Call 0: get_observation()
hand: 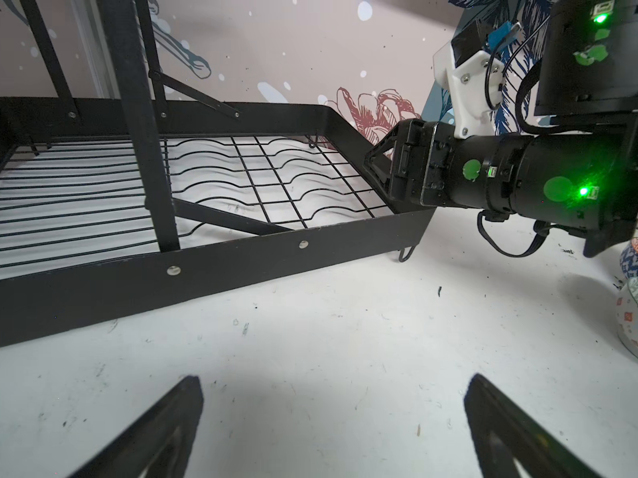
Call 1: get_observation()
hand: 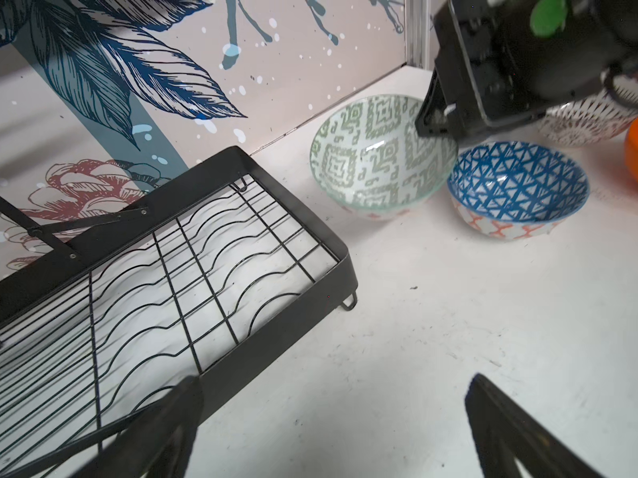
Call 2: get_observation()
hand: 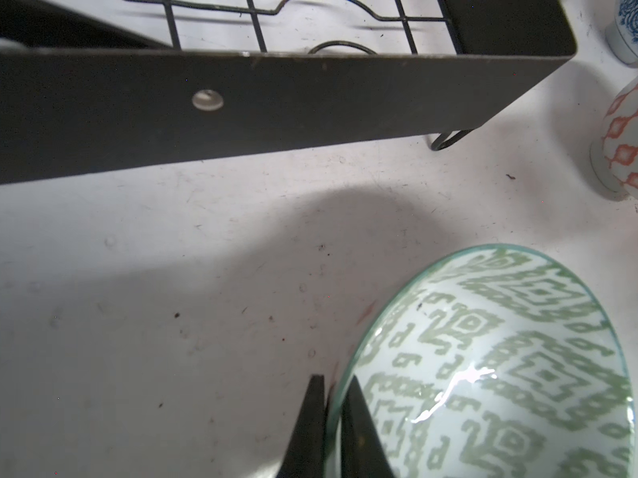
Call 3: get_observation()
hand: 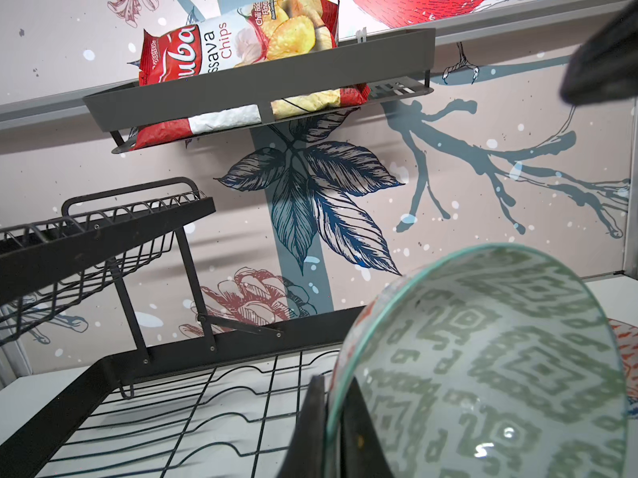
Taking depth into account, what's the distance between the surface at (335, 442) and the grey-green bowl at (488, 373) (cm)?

9 centimeters.

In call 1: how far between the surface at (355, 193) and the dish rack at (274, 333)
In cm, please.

14 centimeters.

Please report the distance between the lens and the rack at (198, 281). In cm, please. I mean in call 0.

22 centimeters.

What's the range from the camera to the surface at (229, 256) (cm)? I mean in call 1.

33 centimeters.

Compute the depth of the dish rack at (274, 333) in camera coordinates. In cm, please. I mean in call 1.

22 centimeters.

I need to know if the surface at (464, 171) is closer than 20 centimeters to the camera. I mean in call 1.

Nope.

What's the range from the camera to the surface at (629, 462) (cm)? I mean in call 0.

22 centimeters.

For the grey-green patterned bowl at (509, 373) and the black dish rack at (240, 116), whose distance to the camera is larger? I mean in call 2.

The grey-green patterned bowl.

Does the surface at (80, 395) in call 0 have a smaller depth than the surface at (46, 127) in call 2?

Nope.

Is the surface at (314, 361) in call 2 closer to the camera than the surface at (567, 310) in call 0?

Yep.

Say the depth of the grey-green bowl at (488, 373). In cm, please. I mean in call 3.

12 centimeters.

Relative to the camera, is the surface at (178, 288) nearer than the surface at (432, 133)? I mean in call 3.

Nope.

